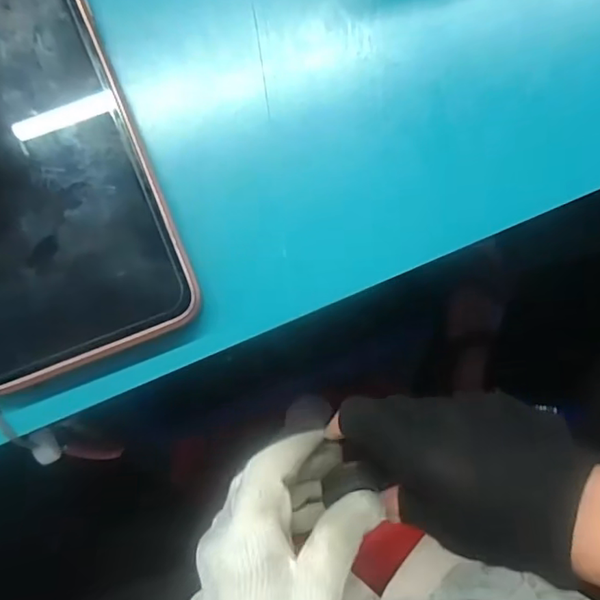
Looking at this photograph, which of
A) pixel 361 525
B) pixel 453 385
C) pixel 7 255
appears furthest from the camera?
pixel 453 385

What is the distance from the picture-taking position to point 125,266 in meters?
0.192

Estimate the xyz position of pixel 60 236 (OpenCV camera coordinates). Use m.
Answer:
(-0.079, -0.021, 0.192)

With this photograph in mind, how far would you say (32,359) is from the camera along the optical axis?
0.188m

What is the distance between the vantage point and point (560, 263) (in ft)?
1.745

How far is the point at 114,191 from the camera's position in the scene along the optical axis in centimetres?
19.4

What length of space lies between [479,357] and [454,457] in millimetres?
340

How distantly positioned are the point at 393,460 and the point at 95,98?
195mm

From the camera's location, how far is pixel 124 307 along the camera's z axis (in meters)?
0.191

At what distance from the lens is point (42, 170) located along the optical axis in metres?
0.193

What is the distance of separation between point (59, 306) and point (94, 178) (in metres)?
0.045

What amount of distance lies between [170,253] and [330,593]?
17.8 cm

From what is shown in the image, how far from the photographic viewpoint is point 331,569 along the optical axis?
26.2cm

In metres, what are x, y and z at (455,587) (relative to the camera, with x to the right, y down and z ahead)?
(0.103, 0.189, 0.351)

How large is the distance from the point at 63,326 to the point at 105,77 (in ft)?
0.289

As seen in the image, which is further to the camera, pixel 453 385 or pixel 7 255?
pixel 453 385

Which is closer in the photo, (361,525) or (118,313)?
(118,313)

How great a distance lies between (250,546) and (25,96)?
207 mm

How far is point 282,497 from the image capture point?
271 millimetres

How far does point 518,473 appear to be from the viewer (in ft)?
0.767

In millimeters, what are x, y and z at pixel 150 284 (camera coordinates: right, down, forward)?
(-50, -5, 191)

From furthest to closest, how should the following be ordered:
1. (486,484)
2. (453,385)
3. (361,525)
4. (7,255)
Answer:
1. (453,385)
2. (361,525)
3. (486,484)
4. (7,255)

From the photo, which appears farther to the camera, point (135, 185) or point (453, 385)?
point (453, 385)
